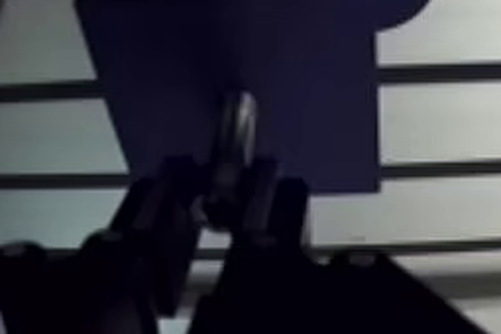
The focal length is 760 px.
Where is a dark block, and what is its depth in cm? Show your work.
Location: (224, 8)
Edges: (83, 30), (376, 26)
Span in pixels = sqrt((376 - 83)**2 + (30 - 26)**2) = 293 px
Real span ~ 7.4 cm
Depth = focal length * real span / span in pixels = 760 * 7.4 / 293 = 19.2 cm
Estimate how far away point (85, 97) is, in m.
0.290
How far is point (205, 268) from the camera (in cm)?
35.4
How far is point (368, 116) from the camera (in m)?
0.201
